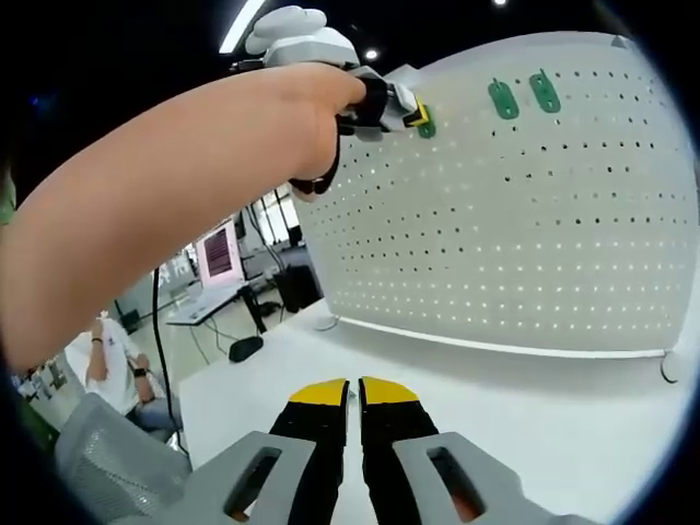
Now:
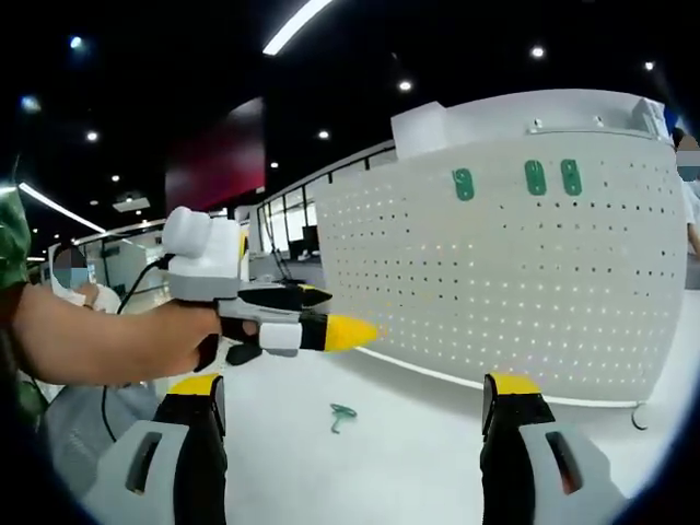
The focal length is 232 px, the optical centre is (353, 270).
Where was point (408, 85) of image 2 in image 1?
[374, 54]
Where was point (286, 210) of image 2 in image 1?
[279, 200]
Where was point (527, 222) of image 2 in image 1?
[507, 150]
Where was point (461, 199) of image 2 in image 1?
[424, 137]
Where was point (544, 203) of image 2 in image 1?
[520, 127]
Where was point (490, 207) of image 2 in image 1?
[460, 142]
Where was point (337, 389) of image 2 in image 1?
[336, 370]
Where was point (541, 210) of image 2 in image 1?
[519, 135]
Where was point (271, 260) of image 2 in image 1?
[274, 252]
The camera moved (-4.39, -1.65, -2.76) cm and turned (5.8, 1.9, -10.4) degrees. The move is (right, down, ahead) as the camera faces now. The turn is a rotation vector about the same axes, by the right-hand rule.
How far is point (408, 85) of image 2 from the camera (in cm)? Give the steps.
Same point in image 1: (374, 54)
Lens distortion: too large to triangulate
Depth ≈ 197.4 cm
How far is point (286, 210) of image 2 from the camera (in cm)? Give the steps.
Same point in image 1: (279, 200)
Lens distortion: small
With the camera's turn undone = (279, 200) rotated by (-5.8, -1.9, 10.4) degrees = (284, 212)
Disparity in x = 284 − 286 = -2 px, too small to triangulate
Depth ≈ 546.0 cm
